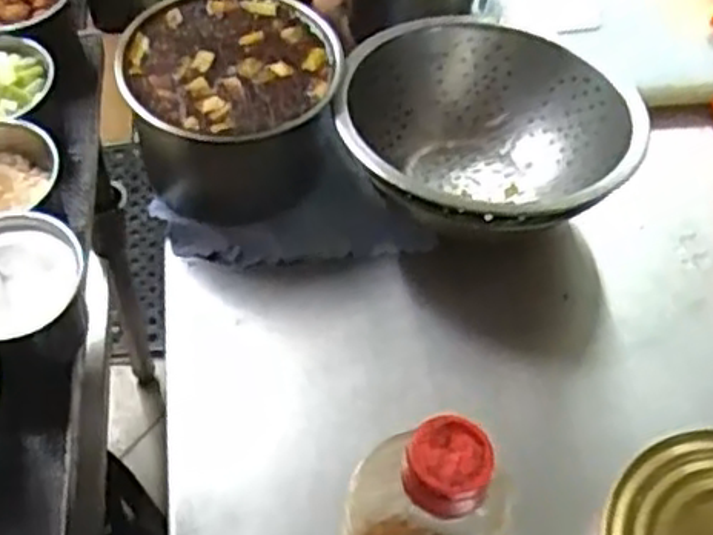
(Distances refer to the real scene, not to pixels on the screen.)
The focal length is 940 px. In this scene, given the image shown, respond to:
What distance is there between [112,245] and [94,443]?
277mm

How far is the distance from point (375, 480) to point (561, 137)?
18.11 inches

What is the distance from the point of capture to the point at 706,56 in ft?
2.94

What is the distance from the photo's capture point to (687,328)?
0.77 meters

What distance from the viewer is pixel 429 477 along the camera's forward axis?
0.38 metres

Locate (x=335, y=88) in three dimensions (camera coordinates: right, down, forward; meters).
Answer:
(-0.017, -0.137, 0.721)

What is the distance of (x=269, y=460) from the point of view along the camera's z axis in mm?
682

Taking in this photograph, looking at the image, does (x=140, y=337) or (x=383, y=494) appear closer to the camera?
(x=383, y=494)

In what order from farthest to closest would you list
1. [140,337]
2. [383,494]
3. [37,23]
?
[140,337] → [37,23] → [383,494]

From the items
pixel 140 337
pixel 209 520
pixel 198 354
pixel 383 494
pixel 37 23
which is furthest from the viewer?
pixel 140 337

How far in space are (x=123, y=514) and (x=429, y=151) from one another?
0.73 meters

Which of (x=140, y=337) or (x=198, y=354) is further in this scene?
(x=140, y=337)

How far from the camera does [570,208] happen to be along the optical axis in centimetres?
68.5

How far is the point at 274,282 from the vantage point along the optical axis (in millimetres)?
757

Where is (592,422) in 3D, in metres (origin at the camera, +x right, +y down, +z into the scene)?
(0.173, 0.114, 0.732)

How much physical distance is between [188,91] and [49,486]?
13.21 inches

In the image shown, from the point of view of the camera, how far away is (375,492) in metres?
0.43

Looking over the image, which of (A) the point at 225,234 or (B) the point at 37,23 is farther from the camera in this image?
(B) the point at 37,23

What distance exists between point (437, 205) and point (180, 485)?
274 mm

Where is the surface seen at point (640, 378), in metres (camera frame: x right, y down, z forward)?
(0.210, 0.083, 0.743)

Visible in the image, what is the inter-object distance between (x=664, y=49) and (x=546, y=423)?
38.5 cm

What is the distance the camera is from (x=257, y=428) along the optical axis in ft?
2.29

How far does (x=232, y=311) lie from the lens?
2.437 ft
